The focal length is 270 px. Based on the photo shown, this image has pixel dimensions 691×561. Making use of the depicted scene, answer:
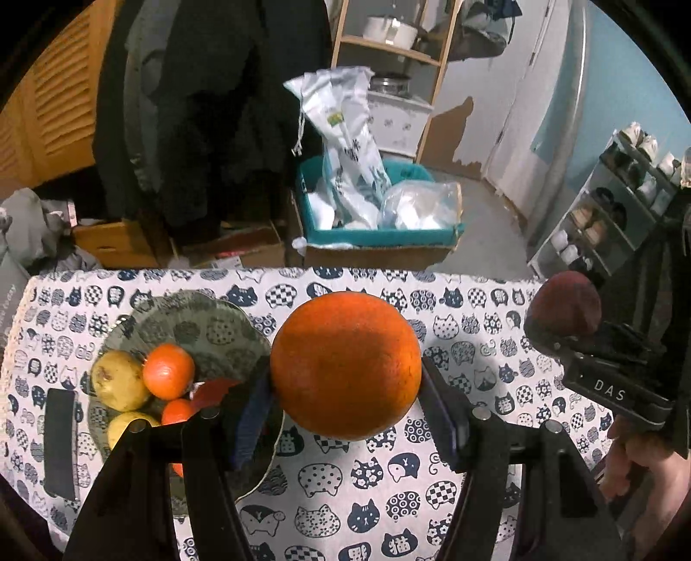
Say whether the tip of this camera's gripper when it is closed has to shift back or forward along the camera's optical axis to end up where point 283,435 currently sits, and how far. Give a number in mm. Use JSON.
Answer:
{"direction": "forward", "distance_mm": 101}

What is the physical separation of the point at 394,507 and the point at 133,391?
292 mm

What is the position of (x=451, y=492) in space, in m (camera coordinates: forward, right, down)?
(0.221, 0.124, 0.232)

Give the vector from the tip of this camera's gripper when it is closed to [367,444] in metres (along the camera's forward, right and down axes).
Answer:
(0.117, 0.026, 0.128)

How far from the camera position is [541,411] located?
0.302 meters

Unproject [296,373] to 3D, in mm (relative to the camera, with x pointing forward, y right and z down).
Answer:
(92, -17, 30)

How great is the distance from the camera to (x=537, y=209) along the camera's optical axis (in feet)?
3.896

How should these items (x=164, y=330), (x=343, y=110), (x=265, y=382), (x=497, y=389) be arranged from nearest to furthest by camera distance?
(x=265, y=382) → (x=164, y=330) → (x=497, y=389) → (x=343, y=110)

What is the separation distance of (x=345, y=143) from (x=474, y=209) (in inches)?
48.95

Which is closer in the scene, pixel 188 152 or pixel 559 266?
pixel 188 152

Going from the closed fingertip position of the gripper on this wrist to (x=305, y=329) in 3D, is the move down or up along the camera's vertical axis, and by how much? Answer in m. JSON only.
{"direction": "up", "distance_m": 0.021}

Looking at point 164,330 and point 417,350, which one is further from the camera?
point 164,330

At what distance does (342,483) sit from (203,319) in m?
0.245

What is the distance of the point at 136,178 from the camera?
0.392m

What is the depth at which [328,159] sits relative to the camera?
458 mm

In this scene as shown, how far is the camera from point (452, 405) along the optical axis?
3.10 inches

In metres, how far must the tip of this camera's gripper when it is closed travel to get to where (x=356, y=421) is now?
0.043

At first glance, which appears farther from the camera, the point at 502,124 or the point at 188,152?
the point at 502,124

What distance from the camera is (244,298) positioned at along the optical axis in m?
0.314

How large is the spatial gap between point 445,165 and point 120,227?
1.836 meters

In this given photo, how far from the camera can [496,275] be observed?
1.052 metres

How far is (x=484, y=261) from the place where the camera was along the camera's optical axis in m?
1.095

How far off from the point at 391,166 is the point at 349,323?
26.69 inches

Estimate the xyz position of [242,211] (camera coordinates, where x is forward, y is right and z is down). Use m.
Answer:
(0.704, -0.291, -0.231)

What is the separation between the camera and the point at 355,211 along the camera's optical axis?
1.712ft

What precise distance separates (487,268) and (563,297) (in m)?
1.057

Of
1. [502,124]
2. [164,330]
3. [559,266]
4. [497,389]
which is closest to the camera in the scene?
[164,330]
